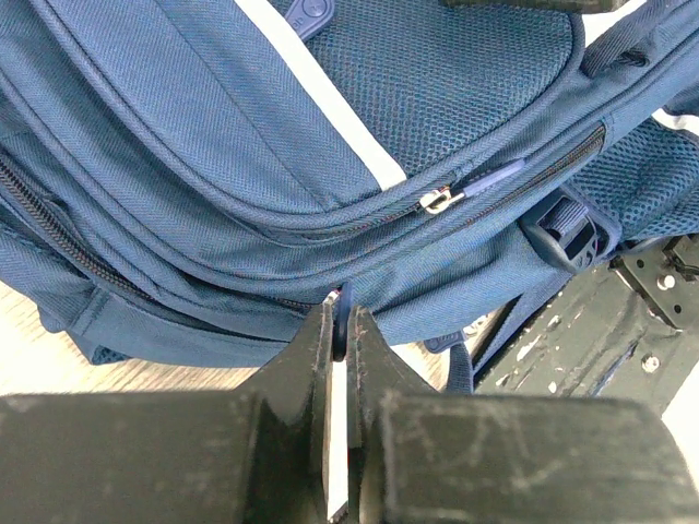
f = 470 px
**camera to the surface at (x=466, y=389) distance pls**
26.1 cm

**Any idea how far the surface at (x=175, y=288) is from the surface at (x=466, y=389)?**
16.9 cm

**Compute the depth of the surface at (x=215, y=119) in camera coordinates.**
15.5 cm

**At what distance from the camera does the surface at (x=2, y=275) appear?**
18.0 cm

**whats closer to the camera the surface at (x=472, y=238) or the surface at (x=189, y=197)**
the surface at (x=189, y=197)

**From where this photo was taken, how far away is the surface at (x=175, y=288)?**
16.8 cm

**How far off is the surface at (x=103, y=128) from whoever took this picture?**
15.9 cm

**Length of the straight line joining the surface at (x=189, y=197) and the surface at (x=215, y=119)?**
2.7 cm

